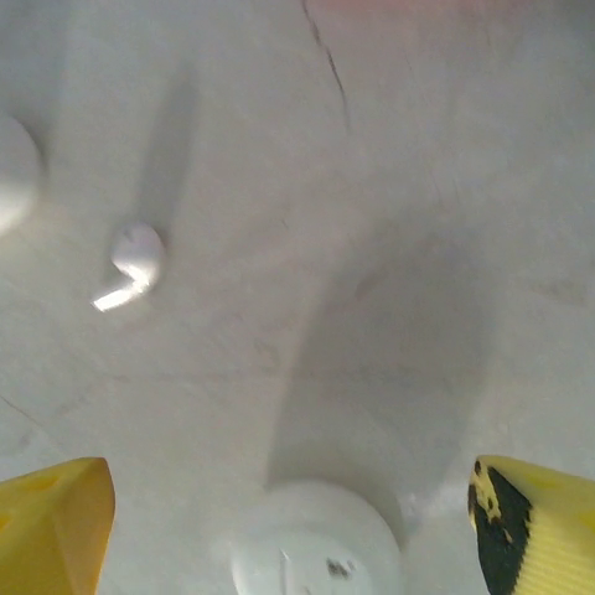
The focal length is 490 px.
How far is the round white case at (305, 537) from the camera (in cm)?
14.3
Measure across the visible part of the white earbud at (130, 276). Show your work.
True size ~ 3.0 cm
Endpoints: (119, 307), (149, 224)
Apparent size = sqrt((149 - 119)**2 + (307 - 224)**2) = 88 px
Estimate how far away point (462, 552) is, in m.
0.142
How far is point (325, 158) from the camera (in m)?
0.139
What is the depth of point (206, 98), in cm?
14.6
